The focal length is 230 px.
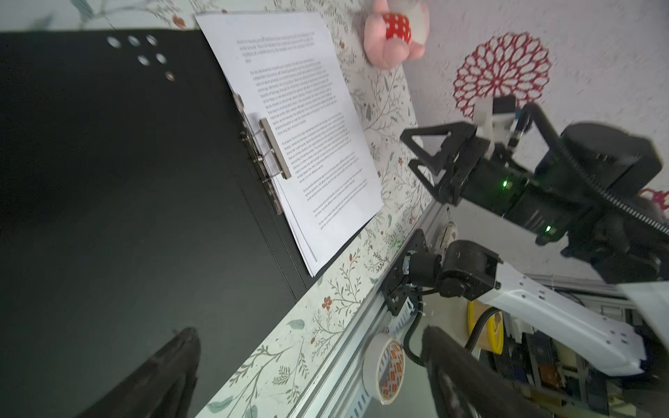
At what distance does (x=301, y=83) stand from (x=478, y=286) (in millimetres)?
395

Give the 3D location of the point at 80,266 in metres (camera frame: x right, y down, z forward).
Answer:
(-0.173, 0.041, 0.171)

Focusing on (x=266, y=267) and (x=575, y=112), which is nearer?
(x=266, y=267)

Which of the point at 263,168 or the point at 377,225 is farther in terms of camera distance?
the point at 377,225

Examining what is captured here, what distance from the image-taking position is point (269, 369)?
270 millimetres

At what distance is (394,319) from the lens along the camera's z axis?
1.480 feet

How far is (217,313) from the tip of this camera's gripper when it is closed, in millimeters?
178

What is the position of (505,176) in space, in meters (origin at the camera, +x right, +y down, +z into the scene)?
(0.231, -0.035, 0.283)

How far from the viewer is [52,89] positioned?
0.552 ft

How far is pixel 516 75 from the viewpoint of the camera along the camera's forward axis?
49.7 cm

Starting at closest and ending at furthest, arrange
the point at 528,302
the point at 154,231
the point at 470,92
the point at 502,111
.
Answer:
1. the point at 154,231
2. the point at 502,111
3. the point at 528,302
4. the point at 470,92

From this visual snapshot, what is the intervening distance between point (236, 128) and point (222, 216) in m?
0.093

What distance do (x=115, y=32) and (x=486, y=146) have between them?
392 millimetres

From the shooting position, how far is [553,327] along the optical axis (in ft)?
1.139

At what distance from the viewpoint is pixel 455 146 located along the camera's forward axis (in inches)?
11.24

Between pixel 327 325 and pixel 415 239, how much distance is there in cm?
29.2

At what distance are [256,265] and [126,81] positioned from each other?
20.0 cm

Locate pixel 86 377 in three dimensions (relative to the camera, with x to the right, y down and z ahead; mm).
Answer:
(-167, 117, 170)

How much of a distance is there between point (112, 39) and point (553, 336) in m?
0.637

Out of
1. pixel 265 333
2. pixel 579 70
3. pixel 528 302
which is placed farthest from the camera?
pixel 579 70

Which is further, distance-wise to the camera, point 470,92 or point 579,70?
point 470,92

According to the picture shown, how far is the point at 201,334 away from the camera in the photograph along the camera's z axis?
0.223 meters

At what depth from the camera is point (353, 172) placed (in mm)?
396

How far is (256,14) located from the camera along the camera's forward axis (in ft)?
0.963

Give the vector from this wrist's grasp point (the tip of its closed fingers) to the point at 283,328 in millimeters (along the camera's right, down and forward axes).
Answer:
(-38, 88, 193)

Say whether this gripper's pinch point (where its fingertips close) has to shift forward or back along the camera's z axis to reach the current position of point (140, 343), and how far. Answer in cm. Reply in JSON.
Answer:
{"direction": "forward", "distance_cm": 9.8}

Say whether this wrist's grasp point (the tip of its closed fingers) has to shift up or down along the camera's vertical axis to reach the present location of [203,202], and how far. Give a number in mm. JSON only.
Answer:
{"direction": "up", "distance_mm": 56}
